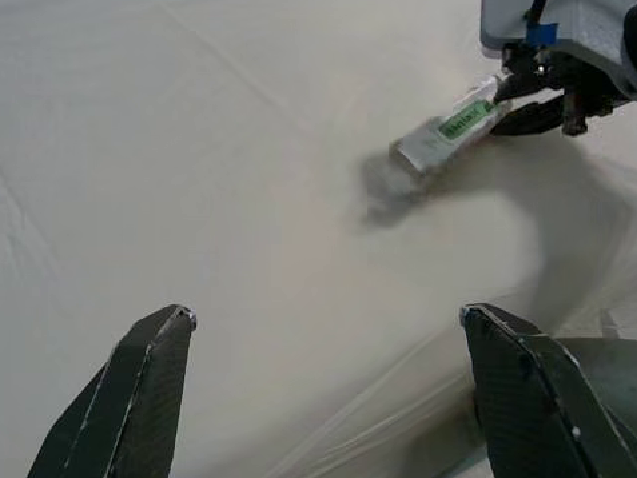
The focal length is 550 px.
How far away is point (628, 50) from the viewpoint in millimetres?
328

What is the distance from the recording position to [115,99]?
497 millimetres

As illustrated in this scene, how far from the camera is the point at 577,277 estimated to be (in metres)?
0.376

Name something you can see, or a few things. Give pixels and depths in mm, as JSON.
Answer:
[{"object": "box", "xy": [452, 127], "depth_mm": 411}]

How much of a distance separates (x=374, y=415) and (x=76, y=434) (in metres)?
0.289

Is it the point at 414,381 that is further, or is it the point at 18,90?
the point at 18,90

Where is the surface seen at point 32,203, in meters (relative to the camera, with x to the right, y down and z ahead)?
(-0.227, -0.028, 0.418)

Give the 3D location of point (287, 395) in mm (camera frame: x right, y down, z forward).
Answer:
(-19, 95, 322)

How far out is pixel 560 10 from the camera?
0.321 m

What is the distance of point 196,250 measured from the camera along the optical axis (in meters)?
0.384

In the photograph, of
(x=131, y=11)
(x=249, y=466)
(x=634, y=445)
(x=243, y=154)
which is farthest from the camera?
(x=131, y=11)

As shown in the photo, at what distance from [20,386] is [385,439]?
233 mm

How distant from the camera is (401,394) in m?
0.341

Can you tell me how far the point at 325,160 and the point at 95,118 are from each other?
217mm

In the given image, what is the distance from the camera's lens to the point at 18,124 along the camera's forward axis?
1.582 feet

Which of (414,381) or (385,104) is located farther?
(385,104)

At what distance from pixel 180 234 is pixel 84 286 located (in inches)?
3.01

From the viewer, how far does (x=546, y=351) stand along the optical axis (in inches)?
3.35
